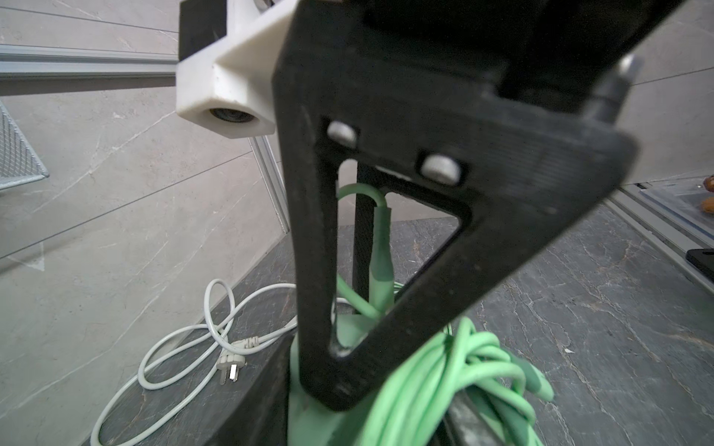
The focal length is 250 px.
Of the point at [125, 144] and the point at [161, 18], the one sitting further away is the point at [161, 18].
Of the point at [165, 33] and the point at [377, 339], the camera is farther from the point at [165, 33].
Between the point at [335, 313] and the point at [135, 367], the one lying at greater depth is the point at [135, 367].
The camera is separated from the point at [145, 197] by 0.428 m.
